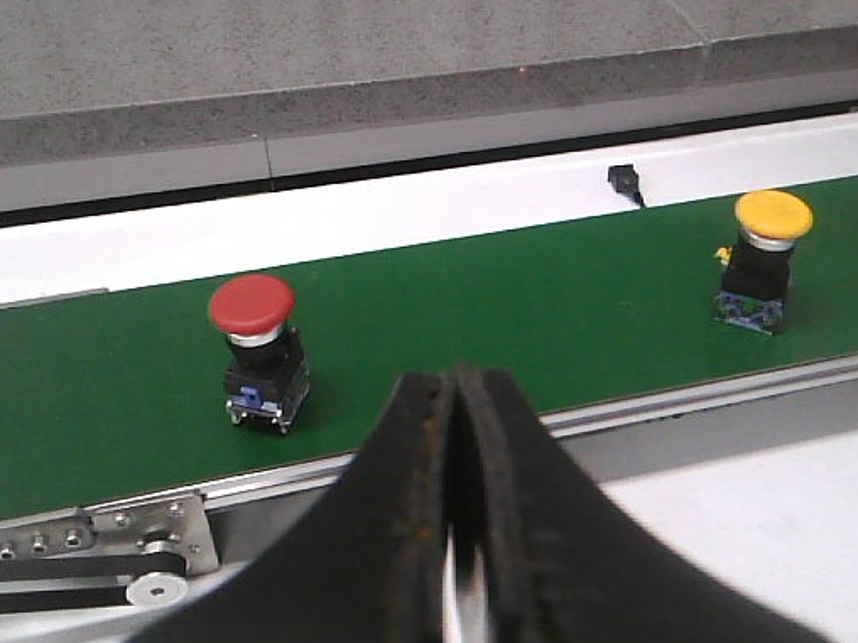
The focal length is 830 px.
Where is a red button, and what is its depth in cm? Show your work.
Position in the image: (254, 302)
Edges: (210, 304), (293, 304)
Size in the image = 293 - 210 = 83 px
Physical size: about 3.7 cm
Distance = focal length * physical size / size in the image = 830 * 3.7 / 83 = 37.0 cm
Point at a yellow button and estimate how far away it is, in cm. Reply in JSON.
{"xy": [776, 215], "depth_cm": 42.7}
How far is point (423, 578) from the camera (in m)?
0.068
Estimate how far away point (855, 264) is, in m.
0.505
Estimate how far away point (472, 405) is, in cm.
10.5
